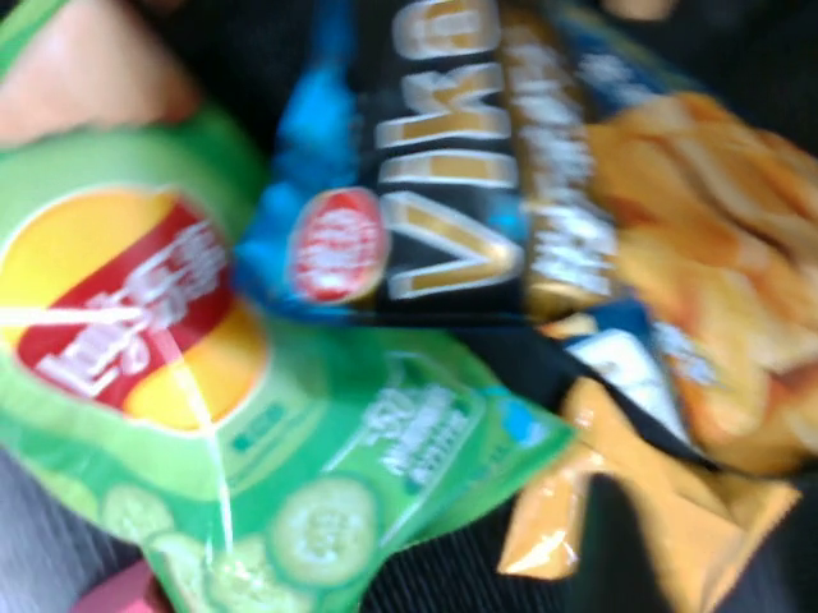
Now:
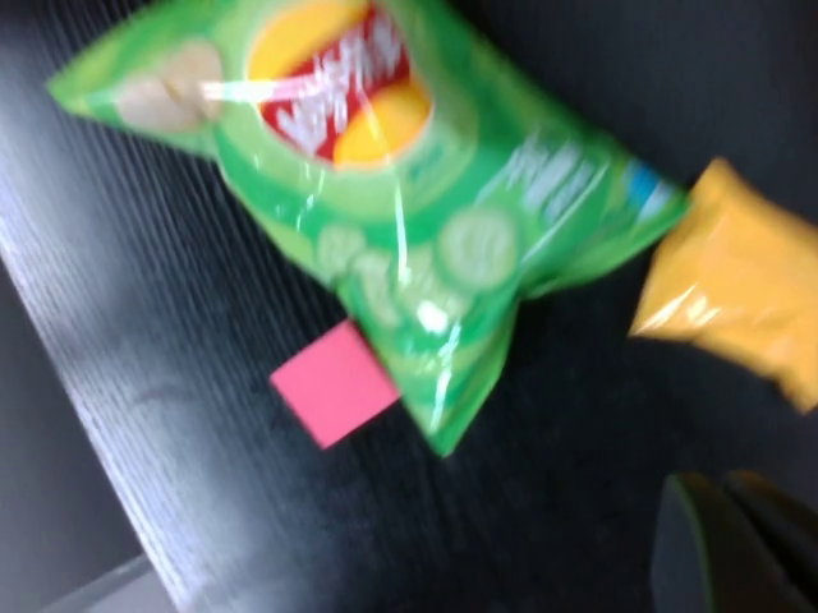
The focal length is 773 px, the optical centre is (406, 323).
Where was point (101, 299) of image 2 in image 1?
out of view
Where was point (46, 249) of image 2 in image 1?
out of view
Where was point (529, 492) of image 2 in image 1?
out of view
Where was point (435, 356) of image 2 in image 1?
out of view
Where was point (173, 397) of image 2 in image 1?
out of view
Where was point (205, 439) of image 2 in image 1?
out of view
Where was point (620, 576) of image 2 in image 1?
out of view
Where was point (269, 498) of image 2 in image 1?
out of view
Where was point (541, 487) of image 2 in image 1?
out of view
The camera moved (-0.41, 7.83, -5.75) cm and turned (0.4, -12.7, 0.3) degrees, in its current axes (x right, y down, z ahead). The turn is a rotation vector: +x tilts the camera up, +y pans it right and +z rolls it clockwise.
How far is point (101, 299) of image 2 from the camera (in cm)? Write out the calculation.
In image 1: out of view, so can't triangulate
Depth by eye ≈ 32.2 cm
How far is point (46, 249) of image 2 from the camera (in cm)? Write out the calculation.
In image 1: out of view, so can't triangulate
Depth by eye ≈ 32.1 cm
